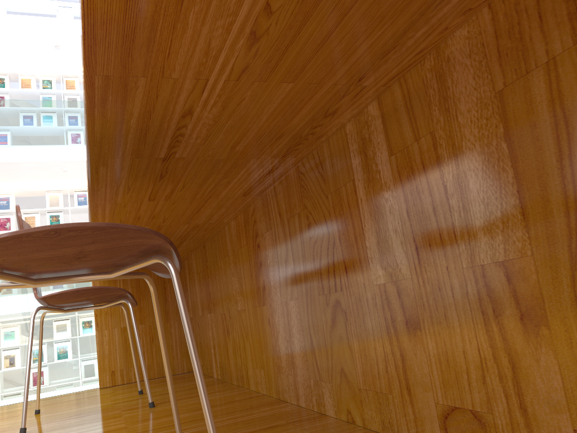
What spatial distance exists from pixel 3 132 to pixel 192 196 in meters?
6.96

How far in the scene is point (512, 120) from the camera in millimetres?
574

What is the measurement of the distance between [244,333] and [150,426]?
459 millimetres

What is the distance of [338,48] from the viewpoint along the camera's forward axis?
2.12ft

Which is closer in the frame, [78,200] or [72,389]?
[72,389]

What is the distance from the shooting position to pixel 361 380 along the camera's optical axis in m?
0.94

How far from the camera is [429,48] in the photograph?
684 mm

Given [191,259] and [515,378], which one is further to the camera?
[191,259]

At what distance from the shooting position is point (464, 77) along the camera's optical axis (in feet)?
2.10

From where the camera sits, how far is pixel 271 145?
989mm

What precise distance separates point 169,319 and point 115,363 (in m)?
0.32

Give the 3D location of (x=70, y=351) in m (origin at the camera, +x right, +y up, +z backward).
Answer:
(-1.04, -0.64, -2.37)

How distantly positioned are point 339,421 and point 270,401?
1.28ft

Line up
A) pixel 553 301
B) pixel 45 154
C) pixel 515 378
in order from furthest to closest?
pixel 45 154, pixel 515 378, pixel 553 301

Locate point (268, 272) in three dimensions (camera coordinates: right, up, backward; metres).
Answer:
(-0.06, -0.16, -1.39)

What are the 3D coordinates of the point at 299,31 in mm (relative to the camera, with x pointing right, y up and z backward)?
(13, 220, -595)

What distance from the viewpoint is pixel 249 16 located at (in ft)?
1.80

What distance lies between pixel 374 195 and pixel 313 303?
1.20 feet

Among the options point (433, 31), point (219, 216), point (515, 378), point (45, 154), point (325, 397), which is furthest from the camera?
point (45, 154)

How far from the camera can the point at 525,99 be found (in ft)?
1.82

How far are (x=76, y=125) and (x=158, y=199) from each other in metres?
6.88

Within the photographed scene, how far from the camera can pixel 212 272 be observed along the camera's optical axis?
79.6 inches

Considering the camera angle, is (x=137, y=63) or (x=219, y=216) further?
(x=219, y=216)
